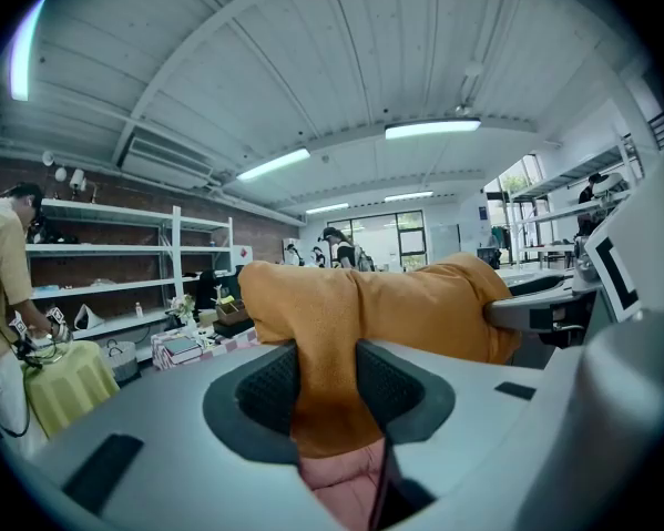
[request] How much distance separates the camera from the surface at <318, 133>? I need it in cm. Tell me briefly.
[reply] Relative to the camera, the surface at <318, 133> sits at a depth of 195.1 cm.
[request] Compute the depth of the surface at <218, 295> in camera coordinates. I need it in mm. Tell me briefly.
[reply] Along the camera's viewing axis, the surface at <218, 295> is 1103 mm out.
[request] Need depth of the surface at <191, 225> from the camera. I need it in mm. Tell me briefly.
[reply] Along the camera's viewing axis, the surface at <191, 225> is 2108 mm out.
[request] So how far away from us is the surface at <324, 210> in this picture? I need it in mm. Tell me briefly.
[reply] The estimated depth of the surface at <324, 210> from the camera is 4795 mm.
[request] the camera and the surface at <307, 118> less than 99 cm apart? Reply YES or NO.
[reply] NO
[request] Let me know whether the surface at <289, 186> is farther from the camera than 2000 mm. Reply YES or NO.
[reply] YES
